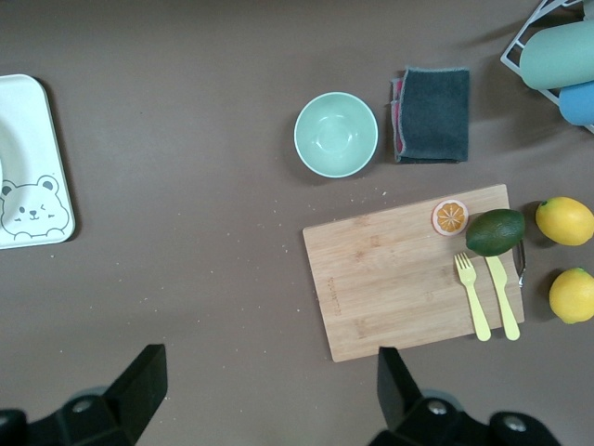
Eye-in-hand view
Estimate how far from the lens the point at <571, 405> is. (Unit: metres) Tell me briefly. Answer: Looks like 0.628 m.
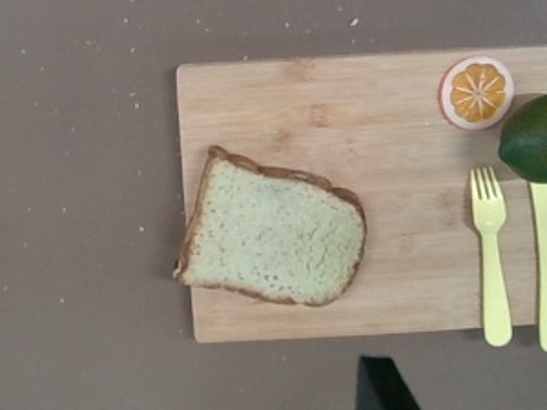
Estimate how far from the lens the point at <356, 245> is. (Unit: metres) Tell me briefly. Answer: Looks like 0.582 m.
